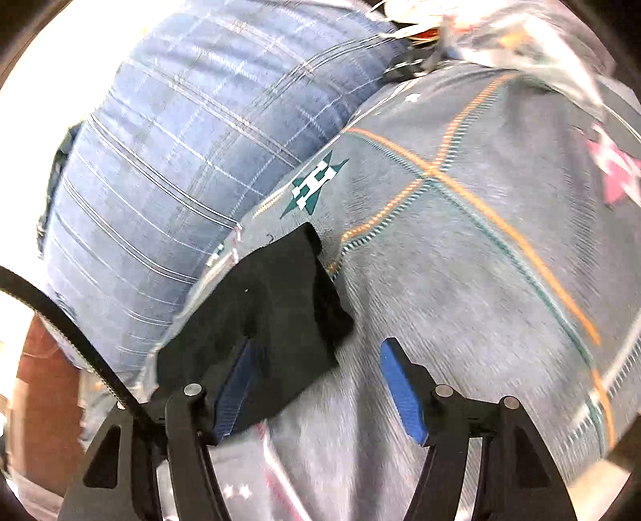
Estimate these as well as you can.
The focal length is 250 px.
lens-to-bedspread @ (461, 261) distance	11.8 centimetres
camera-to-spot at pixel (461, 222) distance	12.4 centimetres
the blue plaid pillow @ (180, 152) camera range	33.2 centimetres
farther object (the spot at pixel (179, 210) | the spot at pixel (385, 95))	the spot at pixel (179, 210)
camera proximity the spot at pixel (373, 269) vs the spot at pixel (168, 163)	the spot at pixel (373, 269)
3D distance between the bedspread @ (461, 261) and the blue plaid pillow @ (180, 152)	42.4 centimetres
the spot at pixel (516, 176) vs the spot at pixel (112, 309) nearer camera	the spot at pixel (516, 176)
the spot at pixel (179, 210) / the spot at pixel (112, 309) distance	33.2 centimetres
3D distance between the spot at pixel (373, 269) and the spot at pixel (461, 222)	6.3 centimetres
